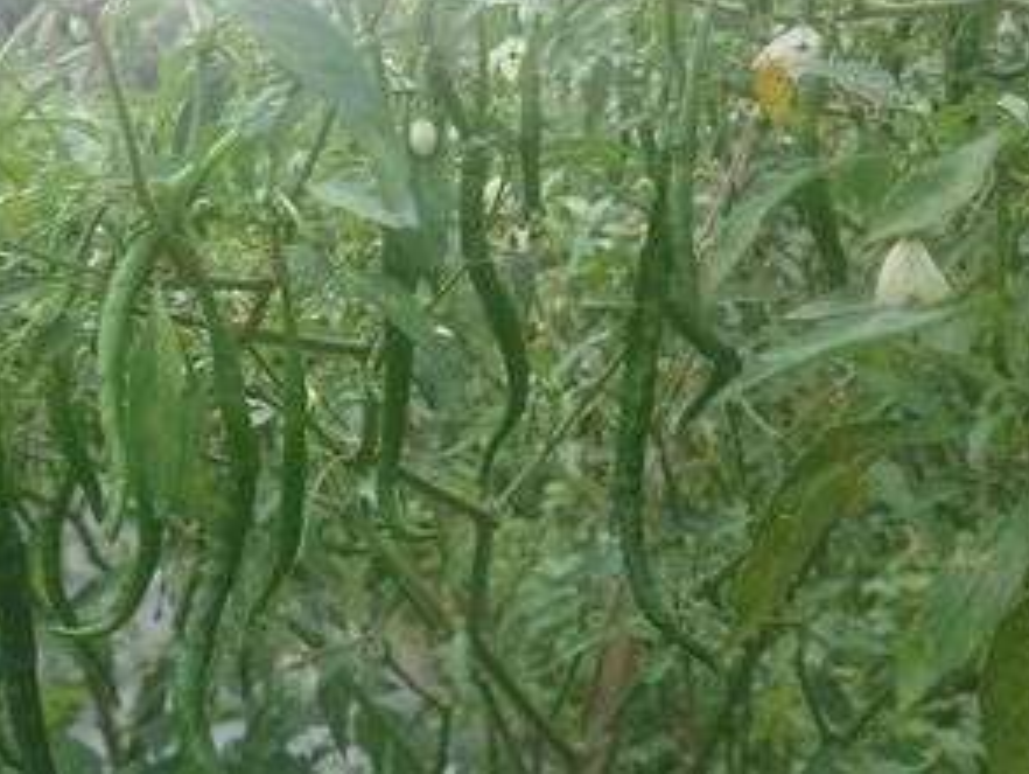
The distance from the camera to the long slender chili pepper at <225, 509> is 66.6 centimeters.
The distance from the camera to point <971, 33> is 84.3 centimeters.
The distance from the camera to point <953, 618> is 58.7 centimeters.
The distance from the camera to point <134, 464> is 63.7 centimeters.
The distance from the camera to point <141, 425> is 63.6 centimeters.
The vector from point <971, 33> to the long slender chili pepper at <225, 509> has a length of 31.7 centimeters.
